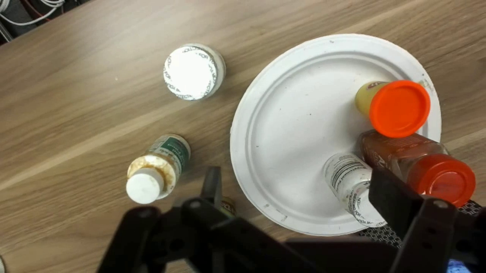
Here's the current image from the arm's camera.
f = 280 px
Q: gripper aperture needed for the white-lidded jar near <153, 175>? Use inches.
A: 1.5 inches
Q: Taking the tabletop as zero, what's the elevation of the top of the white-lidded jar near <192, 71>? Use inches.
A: 3.3 inches
